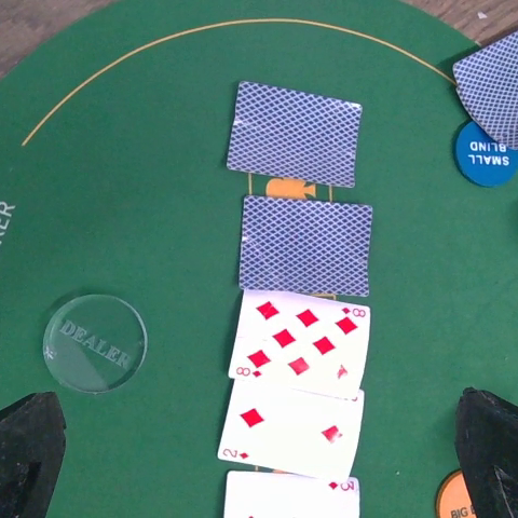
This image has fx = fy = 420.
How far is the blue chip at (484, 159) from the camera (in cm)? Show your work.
Real span ≈ 4.7 cm
Edge pixels: (456, 141), (511, 176)
Span in the image = √((511 − 456)² + (176 − 141)²) = 65 px
Distance from the camera = focal length × real span ÷ span in the image = 420 × 4.7 ÷ 65 = 30.4 cm
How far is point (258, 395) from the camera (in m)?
0.266
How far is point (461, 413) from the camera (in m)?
0.091
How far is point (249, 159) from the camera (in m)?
0.277
